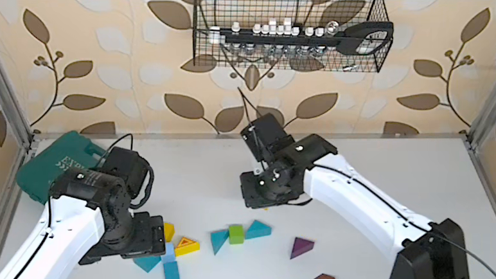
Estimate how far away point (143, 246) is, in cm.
73.8
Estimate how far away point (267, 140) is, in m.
0.75
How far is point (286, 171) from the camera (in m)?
0.69
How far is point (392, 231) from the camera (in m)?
0.58
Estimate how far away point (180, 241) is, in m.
1.00
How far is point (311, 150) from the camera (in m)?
0.69
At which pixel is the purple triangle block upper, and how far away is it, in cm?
(300, 246), 100.0 cm
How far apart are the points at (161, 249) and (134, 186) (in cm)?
13.3
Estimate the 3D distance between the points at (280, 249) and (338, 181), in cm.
39.3
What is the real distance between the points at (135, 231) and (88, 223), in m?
0.21
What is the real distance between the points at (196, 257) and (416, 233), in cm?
52.8
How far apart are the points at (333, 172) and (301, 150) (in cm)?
6.8
